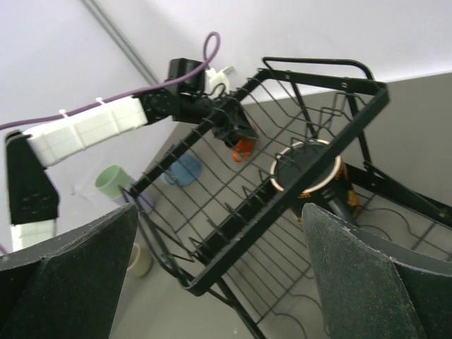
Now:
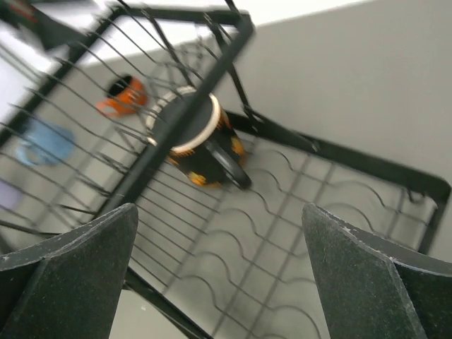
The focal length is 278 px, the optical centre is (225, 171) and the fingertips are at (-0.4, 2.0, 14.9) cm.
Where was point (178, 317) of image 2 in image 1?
out of view
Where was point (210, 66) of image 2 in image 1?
[342, 125]
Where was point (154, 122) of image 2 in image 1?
[275, 165]
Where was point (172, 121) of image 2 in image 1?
[306, 171]
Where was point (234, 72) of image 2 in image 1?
[362, 132]
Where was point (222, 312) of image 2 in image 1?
out of view
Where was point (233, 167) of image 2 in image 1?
[347, 218]
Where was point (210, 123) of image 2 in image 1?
[331, 173]
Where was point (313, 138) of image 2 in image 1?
[442, 205]
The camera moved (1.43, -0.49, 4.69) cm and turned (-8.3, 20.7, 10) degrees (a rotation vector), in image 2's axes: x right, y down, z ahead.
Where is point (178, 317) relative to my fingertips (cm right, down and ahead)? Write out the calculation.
Match in image 1: out of view, so can't triangulate
Estimated depth ≈ 32.8 cm
Right of the camera ≈ -5.7 cm
Down from the camera ≈ 17.4 cm
From the fingertips = (right, down, depth) − fingertips = (-5.7, 17.4, 32.8) − (-0.4, 2.0, 14.9) = (-5.3, 15.4, 17.9) cm
Between the fingers? no
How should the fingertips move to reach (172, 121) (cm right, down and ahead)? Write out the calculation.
Match in image 1: (306, 171)
Lens distortion: small
Corrected for the turn = (306, 171) rotated by (8.3, -20.7, -10) degrees = (199, 126)
Parallax in x = 199 − 172 = 27 px
Pixels from centre = 199 − 225 = -26 px
Depth = (focal length × move right − pixels from centre × move ahead) / parallax = (278 × 1.43 − (-26) × 4.69) / 27 = (397.54 − (-121.94)) / 27 = 519.48 / 27 = 19.2 cm
Right of the camera = (x − centre x) × depth / focal length = (172 − 225) × 19.2 / 278 = -3.7 cm
Down from the camera = (y − centre y) × depth / focal length = (121 − 171) × 19.2 / 278 = -3.5 cm
From the fingertips = (right, down, depth) − fingertips = (-3.7, -3.5, 19.2) − (-0.4, 2.0, 14.9) = (-3.3, -5.5, 4.3) cm
Between the fingers? no
